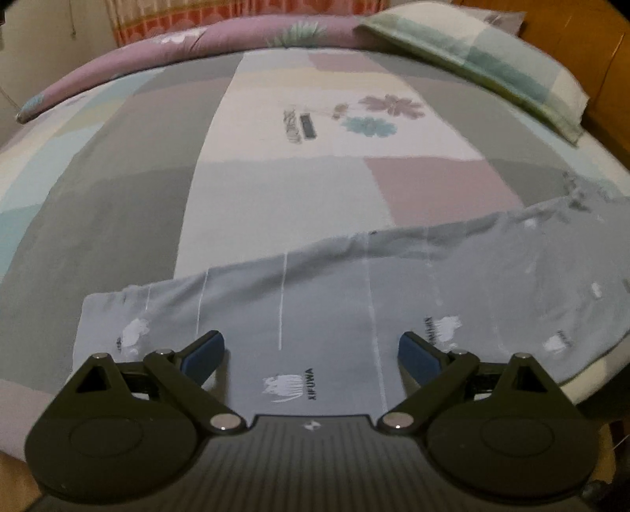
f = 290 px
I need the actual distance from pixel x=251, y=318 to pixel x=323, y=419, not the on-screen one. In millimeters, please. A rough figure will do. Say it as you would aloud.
one hundred sixteen millimetres
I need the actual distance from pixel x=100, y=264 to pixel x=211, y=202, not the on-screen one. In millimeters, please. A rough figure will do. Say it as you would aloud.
one hundred twelve millimetres
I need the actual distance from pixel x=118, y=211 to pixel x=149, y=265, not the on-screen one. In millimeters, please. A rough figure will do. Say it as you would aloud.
ninety-two millimetres
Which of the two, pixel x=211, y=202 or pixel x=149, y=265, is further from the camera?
pixel x=211, y=202
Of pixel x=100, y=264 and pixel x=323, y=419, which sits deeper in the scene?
pixel x=100, y=264
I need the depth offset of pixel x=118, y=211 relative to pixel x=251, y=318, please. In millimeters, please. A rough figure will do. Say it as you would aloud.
sixty-six millimetres
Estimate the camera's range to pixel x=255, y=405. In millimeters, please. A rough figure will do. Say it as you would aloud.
one hundred forty-one millimetres
